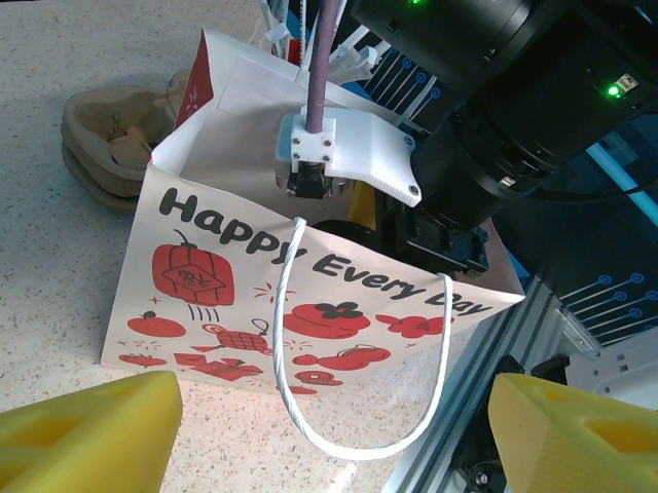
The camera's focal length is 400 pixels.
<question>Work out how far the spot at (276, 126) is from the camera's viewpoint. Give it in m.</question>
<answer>It's 0.243 m away.</answer>
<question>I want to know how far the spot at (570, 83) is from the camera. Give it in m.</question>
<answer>Looks like 0.155 m.</answer>
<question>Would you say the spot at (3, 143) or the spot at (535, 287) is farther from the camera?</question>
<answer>The spot at (535, 287) is more distant.</answer>
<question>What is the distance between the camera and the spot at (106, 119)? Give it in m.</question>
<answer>0.371 m.</answer>
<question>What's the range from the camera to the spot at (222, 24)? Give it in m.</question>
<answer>The camera is 0.651 m from the spot at (222, 24).</answer>
